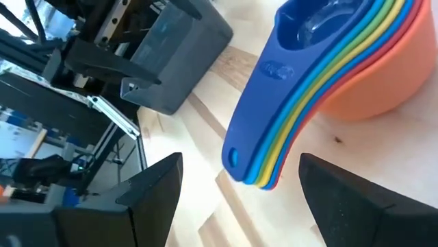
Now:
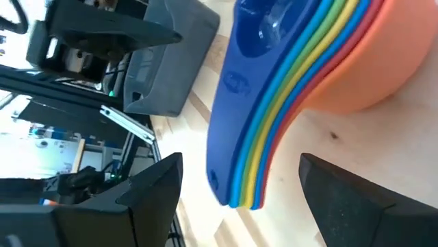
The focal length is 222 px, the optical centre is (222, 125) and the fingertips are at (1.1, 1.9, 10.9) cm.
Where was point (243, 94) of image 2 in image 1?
[282, 79]
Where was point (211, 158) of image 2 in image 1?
[233, 138]
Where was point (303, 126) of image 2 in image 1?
[308, 129]
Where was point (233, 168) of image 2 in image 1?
[259, 145]
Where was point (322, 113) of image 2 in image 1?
[328, 120]
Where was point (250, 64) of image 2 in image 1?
[292, 55]
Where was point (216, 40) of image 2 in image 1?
[226, 51]
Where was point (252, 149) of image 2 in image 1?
[278, 133]
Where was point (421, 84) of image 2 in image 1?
[420, 103]
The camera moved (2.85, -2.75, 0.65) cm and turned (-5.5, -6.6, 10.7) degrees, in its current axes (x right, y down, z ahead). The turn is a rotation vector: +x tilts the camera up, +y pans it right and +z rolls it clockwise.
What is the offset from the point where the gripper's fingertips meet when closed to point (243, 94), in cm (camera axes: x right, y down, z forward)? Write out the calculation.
Same point in image 1: (282, 79)
Lens distortion: small
Corrected for the turn = (282, 79) rotated by (5.5, 6.6, -10.7) degrees = (300, 41)
Parallax in x = 300 - 243 = 57 px
Pixels from centre = 300 - 222 = 78 px
Depth = (focal length · move right - pixels from centre · move ahead) / parallax = (222 · 2.85 - 78 · 0.65) / 57 = (632.7 - 50.7) / 57 = 582 / 57 = 10.2 cm
Right of the camera = (x - centre x) · depth / focal length = (243 - 222) · 10.2 / 222 = 1.0 cm
Down from the camera = (y - centre y) · depth / focal length = (94 - 125) · 10.2 / 222 = -1.4 cm
Offset = (right, down, depth) - fingertips = (1.0, -1.4, 10.2) - (1.1, 1.9, 10.9) = (-0.1, -3.3, -0.7) cm
Is that point where the fingertips would close? no
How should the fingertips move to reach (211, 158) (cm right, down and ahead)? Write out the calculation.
Same point in image 1: (233, 138)
Lens distortion: small
Corrected for the turn = (233, 138) rotated by (5.5, 6.6, -10.7) degrees = (259, 112)
Parallax in x = 259 - 211 = 48 px
Pixels from centre = 259 - 222 = 37 px
Depth = (focal length · move right - pixels from centre · move ahead) / parallax = (222 · 2.85 - 37 · 0.65) / 48 = (632.7 - 24.05) / 48 = 608.65 / 48 = 12.7 cm
Right of the camera = (x - centre x) · depth / focal length = (211 - 222) · 12.7 / 222 = -0.6 cm
Down from the camera = (y - centre y) · depth / focal length = (158 - 125) · 12.7 / 222 = 1.9 cm
Offset = (right, down, depth) - fingertips = (-0.6, 1.9, 12.7) - (1.1, 1.9, 10.9) = (-1.7, 0.0, 1.8) cm
Is that point where the fingertips would close? no
